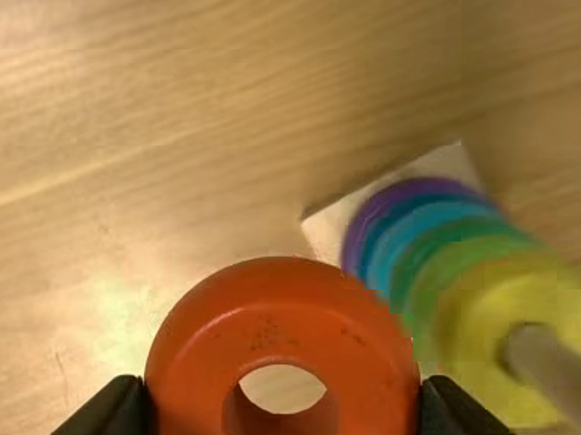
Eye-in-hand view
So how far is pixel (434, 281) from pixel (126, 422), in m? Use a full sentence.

In the real scene, pixel (434, 281) and pixel (126, 422) are separated by 0.117 metres, point to point.

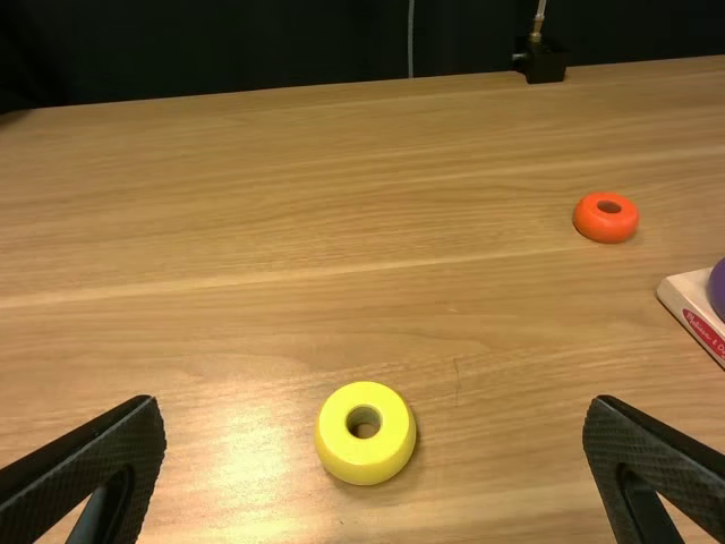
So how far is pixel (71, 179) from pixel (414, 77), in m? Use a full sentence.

In the real scene, pixel (71, 179) and pixel (414, 77) are separated by 0.408 metres, point to point.

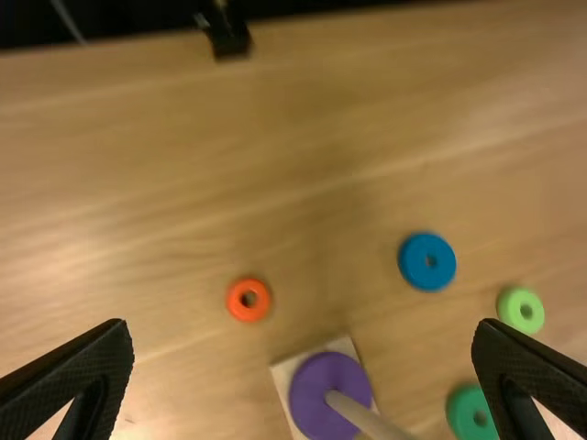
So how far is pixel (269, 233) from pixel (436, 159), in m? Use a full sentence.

In the real scene, pixel (269, 233) and pixel (436, 159) are separated by 0.242 metres, point to point.

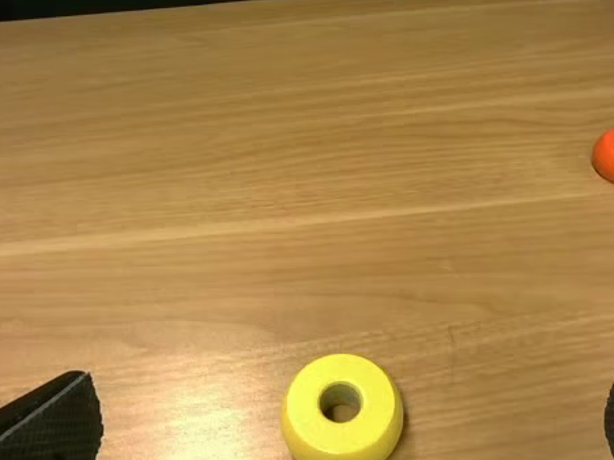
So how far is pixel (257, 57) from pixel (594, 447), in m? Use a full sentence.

In the real scene, pixel (257, 57) and pixel (594, 447) are separated by 0.390 metres, point to point.

